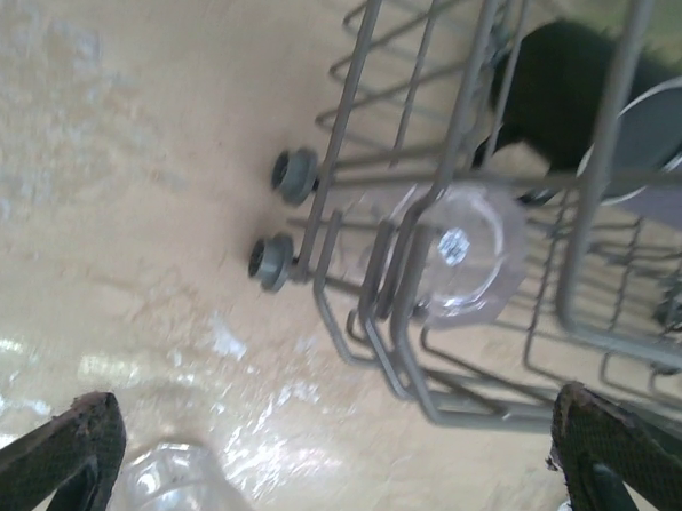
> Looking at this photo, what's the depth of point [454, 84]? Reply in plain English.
The camera sees point [454, 84] at a depth of 33.5 cm.
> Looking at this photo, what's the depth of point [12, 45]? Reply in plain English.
The camera sees point [12, 45] at a depth of 20.6 cm.
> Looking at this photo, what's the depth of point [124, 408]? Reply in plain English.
The camera sees point [124, 408] at a depth of 24.3 cm.
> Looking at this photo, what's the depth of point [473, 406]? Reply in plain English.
The camera sees point [473, 406] at a depth of 16.8 cm.
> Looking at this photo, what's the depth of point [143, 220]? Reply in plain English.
The camera sees point [143, 220] at a depth of 24.0 cm.
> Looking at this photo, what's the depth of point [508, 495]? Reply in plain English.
The camera sees point [508, 495] at a depth of 40.8 cm.
